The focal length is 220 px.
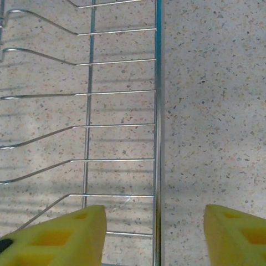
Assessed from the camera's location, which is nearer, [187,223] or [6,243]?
[6,243]

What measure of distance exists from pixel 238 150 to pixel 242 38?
4.21 inches

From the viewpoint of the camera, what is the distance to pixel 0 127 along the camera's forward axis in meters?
0.264

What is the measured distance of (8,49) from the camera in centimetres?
27.4

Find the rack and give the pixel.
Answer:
(158,83)

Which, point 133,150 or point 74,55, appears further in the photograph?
point 74,55

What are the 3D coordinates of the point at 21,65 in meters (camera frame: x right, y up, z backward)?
(-0.131, 0.080, -0.268)

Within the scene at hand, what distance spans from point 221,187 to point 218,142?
0.040m

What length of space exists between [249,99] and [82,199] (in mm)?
187

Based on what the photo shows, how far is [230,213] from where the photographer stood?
77 mm

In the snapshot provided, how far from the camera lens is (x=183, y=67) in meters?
0.211

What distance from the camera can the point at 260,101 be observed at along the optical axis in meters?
0.186

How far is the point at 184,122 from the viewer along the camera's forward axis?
204 millimetres

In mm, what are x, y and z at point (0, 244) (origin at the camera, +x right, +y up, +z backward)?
(-38, -32, -65)

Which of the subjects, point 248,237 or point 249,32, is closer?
point 248,237

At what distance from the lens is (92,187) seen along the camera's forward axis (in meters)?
0.221

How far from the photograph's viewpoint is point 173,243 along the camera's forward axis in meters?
0.191

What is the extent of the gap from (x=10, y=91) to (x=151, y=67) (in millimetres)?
170
